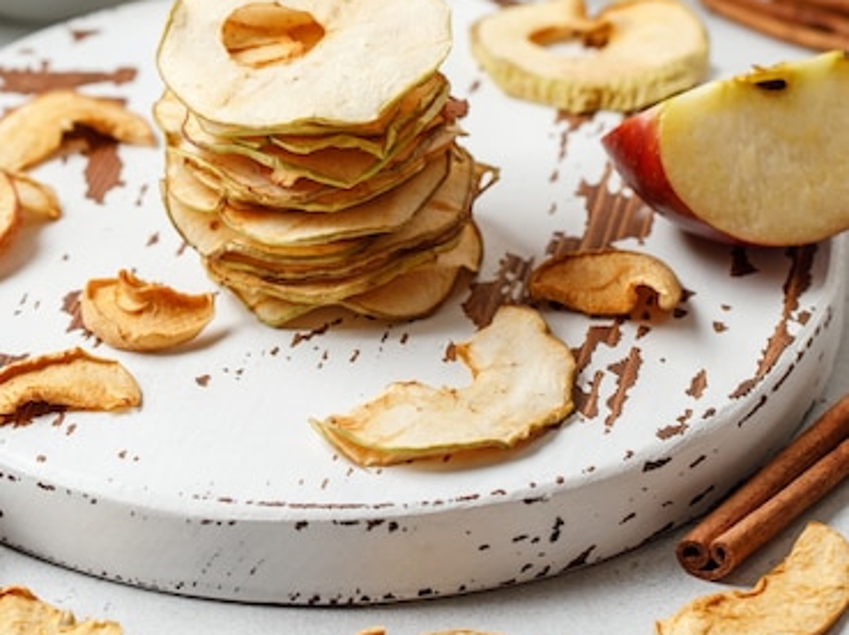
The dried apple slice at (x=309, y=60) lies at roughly 81.0cm from the camera.
